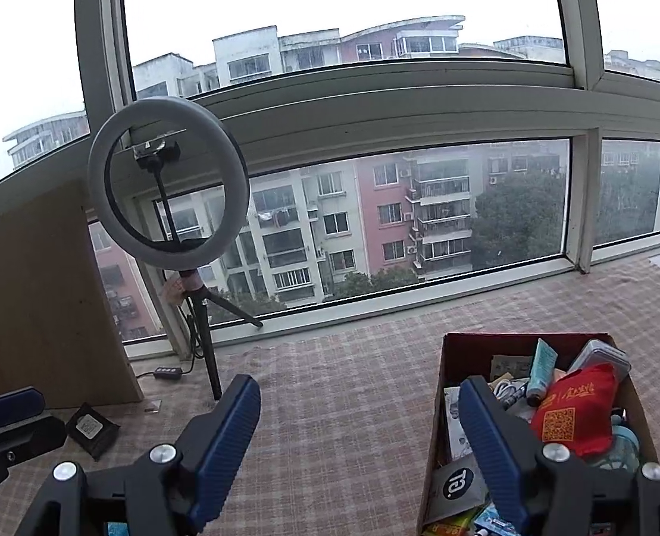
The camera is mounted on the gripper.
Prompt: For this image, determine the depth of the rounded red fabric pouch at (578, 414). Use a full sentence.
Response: By my estimate, the rounded red fabric pouch at (578, 414) is 27.5 centimeters from the camera.

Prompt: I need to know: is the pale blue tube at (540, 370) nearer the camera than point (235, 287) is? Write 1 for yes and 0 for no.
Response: 1

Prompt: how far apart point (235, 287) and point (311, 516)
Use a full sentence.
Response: Going straight from point (235, 287) to point (311, 516) covers 46.5 centimeters.

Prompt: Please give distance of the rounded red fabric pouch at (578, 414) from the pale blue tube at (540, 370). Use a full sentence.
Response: The segment joining the rounded red fabric pouch at (578, 414) and the pale blue tube at (540, 370) has a length of 10.7 centimeters.

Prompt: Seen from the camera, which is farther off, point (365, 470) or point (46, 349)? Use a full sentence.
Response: Comparing point (365, 470) with point (46, 349), the object at greater depth is point (46, 349).

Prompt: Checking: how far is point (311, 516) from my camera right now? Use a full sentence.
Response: The distance from the camera to point (311, 516) is 35.6 centimeters.

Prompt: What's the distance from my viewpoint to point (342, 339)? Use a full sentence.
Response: The camera depth at point (342, 339) is 66.5 centimeters.

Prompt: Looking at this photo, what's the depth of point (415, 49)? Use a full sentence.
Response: Point (415, 49) appears at a camera distance of 55.7 centimeters.

